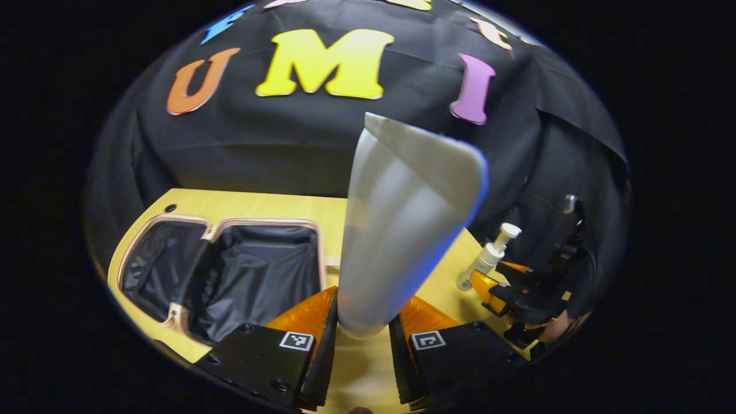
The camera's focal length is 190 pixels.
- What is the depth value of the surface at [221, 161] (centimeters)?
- 40.3 centimeters
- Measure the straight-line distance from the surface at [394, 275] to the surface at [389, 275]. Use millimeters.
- 2 millimeters
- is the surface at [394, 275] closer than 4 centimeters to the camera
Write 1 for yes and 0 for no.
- 0
